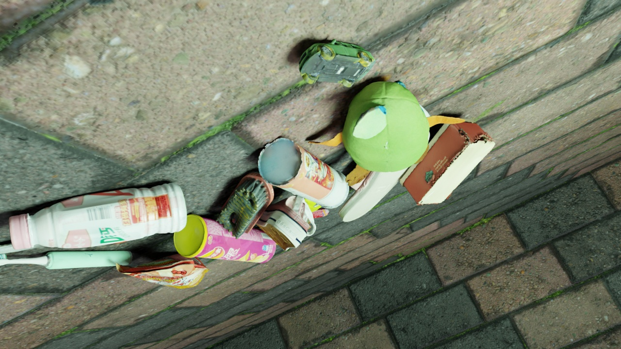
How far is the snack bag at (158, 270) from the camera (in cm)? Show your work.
Edge pixels: (117, 264), (201, 280)
Actual size parallel to the image plane: about 15.6 cm
Apparent size = sqrt((201 - 117)^2 + (280 - 264)^2) = 86 px
Focal length: about 450 px
Depth = focal length * actual size / apparent size = 450 * 15.6 / 86 = 81.6 cm
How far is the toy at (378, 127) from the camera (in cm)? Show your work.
Edge pixels: (310, 142), (464, 120)
Actual size parallel to the image plane: about 22.8 cm
Apparent size = sqrt((464 - 310)^2 + (142 - 120)^2) = 156 px
Depth = focal length * actual size / apparent size = 450 * 22.8 / 156 = 65.8 cm
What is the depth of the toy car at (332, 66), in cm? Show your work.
Edge pixels: (299, 59), (372, 66)
Actual size parallel to the image plane: about 7.8 cm
Apparent size = sqrt((372 - 299)^2 + (66 - 59)^2) = 73 px
Depth = focal length * actual size / apparent size = 450 * 7.8 / 73 = 48.1 cm
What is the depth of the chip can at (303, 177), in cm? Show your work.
Edge pixels: (262, 149), (342, 203)
Actual size parallel to the image plane: about 15.3 cm
Apparent size = sqrt((342 - 262)^2 + (203 - 149)^2) = 97 px
Depth = focal length * actual size / apparent size = 450 * 15.3 / 97 = 71.0 cm
